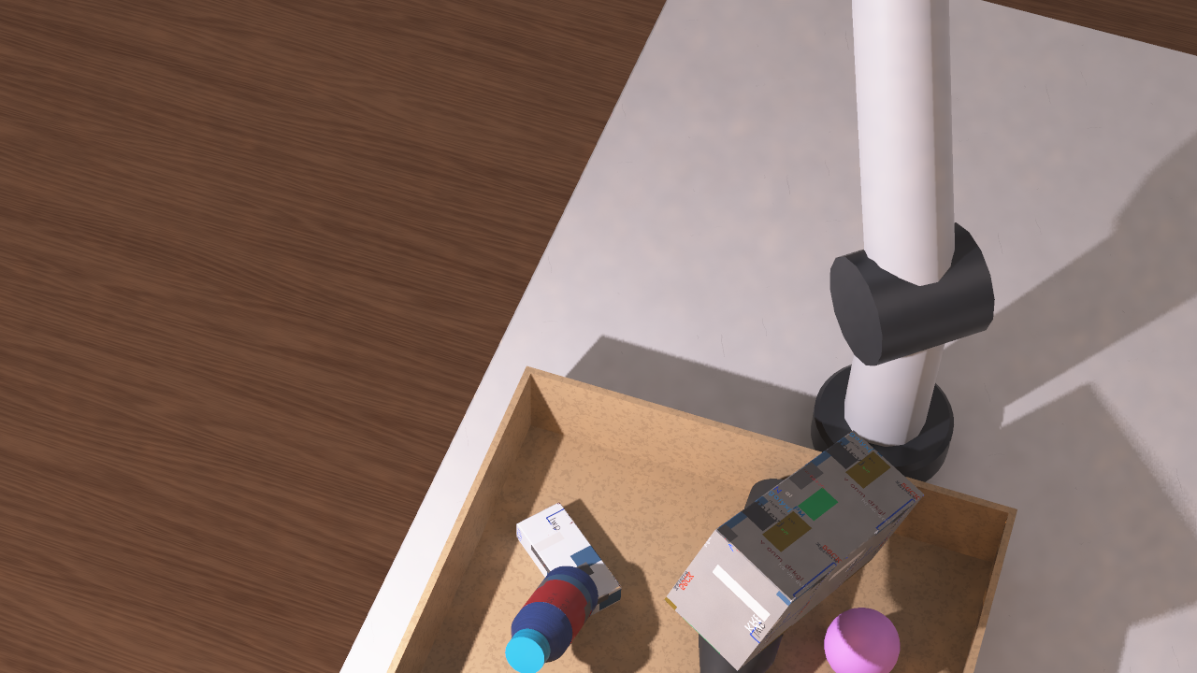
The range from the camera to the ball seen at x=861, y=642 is 1.63 m.
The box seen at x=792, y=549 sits 1.52 m from the camera.
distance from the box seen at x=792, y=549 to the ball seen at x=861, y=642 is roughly 0.15 m
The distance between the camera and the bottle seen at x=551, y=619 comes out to 1.60 m.
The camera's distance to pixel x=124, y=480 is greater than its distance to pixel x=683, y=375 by 0.94 m.
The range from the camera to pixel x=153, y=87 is 3.20 m.
